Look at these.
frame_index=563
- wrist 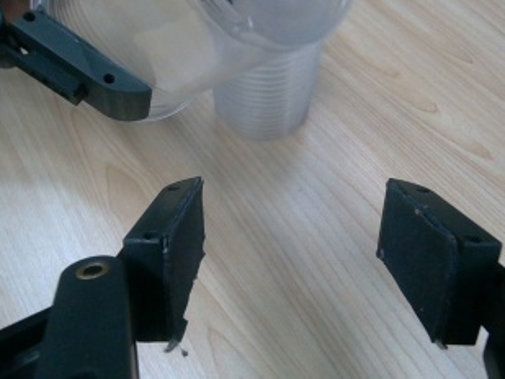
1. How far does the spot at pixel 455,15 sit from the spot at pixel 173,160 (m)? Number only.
0.280
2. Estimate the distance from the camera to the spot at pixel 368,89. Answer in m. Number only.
0.275
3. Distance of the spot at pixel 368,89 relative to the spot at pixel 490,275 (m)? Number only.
0.229
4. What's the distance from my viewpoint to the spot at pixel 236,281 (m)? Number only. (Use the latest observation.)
0.210
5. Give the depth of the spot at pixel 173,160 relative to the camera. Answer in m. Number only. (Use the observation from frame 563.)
0.245
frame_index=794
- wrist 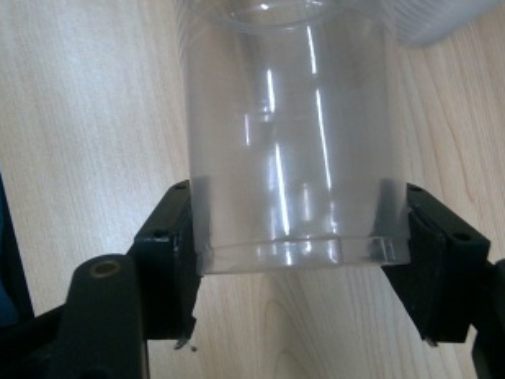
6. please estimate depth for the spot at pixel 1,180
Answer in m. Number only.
0.236
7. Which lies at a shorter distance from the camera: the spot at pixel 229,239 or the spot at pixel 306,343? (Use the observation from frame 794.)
spot at pixel 229,239
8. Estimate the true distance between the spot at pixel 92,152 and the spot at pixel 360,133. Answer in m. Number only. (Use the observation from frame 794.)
0.160
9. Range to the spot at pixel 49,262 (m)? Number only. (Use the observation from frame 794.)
0.191
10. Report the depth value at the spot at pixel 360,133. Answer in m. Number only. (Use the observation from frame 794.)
0.075
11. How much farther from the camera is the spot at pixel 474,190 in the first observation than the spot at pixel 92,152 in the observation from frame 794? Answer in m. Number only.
0.045
